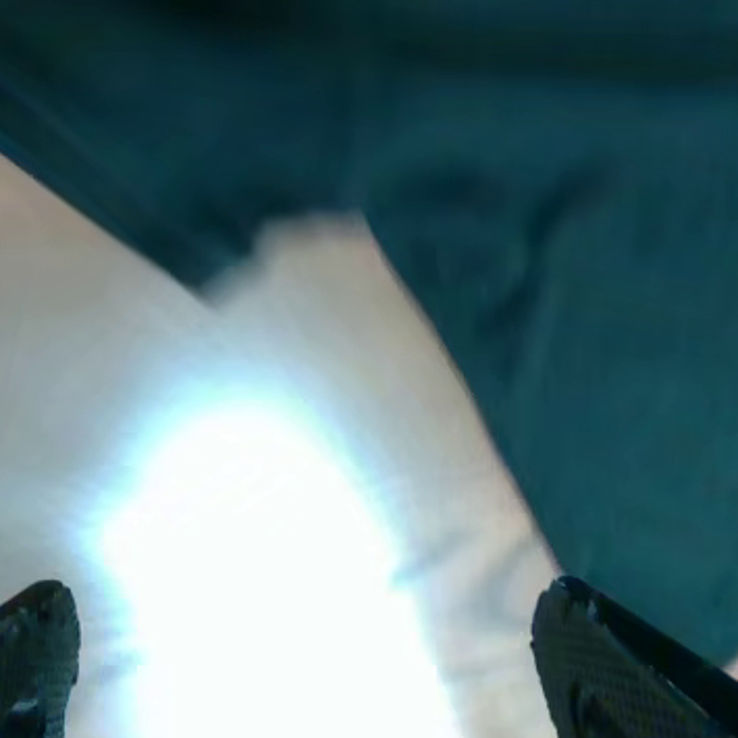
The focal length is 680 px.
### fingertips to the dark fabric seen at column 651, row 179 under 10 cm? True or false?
false

